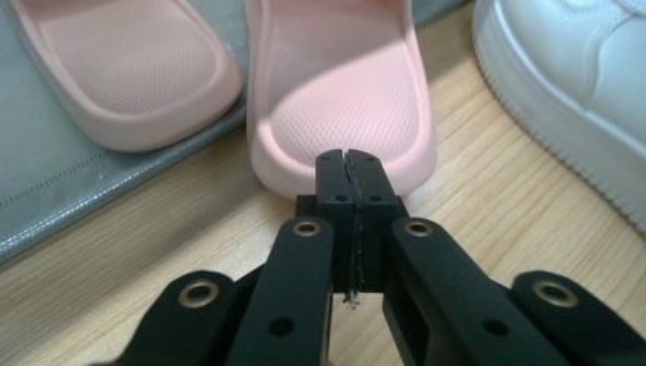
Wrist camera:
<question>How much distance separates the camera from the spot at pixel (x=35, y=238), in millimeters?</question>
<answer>152 mm</answer>
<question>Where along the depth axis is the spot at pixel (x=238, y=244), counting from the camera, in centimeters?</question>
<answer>15.8 cm</answer>
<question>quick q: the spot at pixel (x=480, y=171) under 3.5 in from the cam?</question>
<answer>no</answer>
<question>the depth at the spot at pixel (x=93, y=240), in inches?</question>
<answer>6.1 in</answer>
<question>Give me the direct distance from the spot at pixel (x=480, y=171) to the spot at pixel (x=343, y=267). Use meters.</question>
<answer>0.133 m</answer>
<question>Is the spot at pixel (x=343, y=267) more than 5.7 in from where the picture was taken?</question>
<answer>no</answer>
